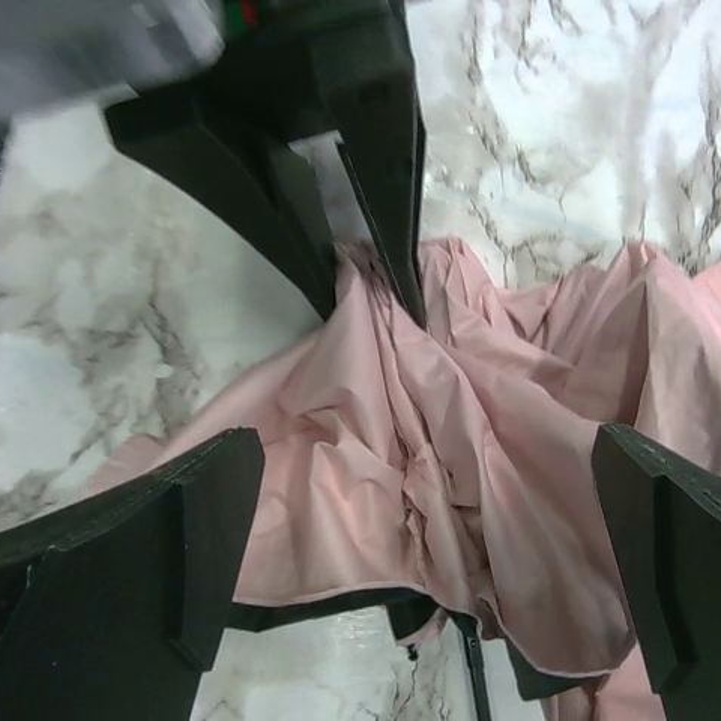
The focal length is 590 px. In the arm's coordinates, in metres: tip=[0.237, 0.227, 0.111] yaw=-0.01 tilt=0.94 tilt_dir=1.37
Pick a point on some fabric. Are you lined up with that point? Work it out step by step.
Fabric: at (427, 454)
Going straight down, the gripper lands at: (396, 430)
Offset right in the image ≈ 0.010 m
Offset up in the image ≈ -0.008 m
Image right, in the arm's axes = (cos(yaw), sin(yaw)) = (cos(-0.01), sin(-0.01)) = (1.000, -0.010)
Image up, in the arm's axes = (-sin(yaw), cos(yaw)) = (0.010, 1.000)
Move = offset right × image right + offset up × image up = 0.010 × (1.000, -0.010) + (-0.008) × (0.010, 1.000) = (0.010, -0.008) m
Goal = tip + move = (0.237, 0.227) + (0.010, -0.008) = (0.247, 0.219) m
Distance to move = √(0.010² + (-0.008)²) = 0.013 m
Lined up (within 0.02 m)? 0.013 < 0.02, so yes
